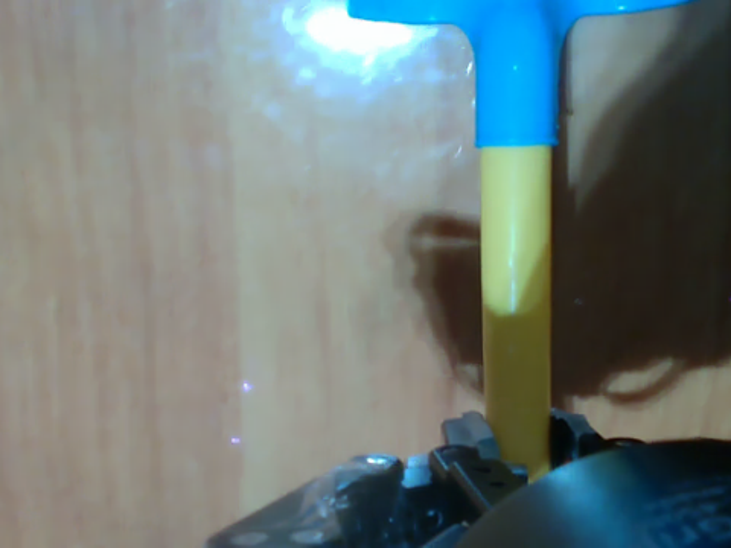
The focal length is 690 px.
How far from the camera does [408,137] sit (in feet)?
0.770

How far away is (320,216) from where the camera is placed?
0.249 m

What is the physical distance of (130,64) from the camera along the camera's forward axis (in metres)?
0.239

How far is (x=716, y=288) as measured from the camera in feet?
0.782

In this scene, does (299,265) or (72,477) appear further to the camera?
(72,477)

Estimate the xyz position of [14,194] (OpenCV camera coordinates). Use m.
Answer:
(-0.130, -0.030, 0.262)

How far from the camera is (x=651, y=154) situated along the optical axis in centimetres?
22.6

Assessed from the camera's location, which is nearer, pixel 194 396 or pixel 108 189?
pixel 108 189

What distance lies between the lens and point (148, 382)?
0.929 feet

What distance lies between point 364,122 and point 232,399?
0.410ft

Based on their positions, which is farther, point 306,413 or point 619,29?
point 306,413

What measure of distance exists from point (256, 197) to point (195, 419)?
0.100 meters

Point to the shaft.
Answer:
(517, 289)

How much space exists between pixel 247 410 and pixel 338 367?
0.142 feet

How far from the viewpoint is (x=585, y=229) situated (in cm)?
23.7

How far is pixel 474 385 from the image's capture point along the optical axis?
0.863 ft

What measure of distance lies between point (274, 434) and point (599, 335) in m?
0.136

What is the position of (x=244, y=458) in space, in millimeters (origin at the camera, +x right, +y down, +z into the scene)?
(-51, 78, 291)
